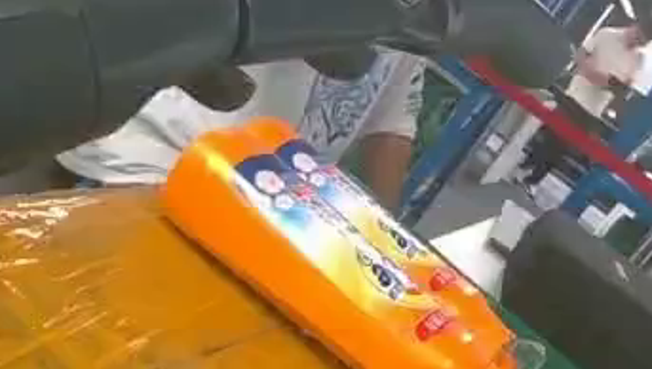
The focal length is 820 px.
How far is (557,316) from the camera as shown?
878mm

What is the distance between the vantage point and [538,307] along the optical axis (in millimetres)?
890

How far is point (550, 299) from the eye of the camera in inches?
34.79

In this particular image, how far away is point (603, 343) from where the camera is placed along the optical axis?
33.52 inches

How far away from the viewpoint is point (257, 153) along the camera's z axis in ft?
1.851
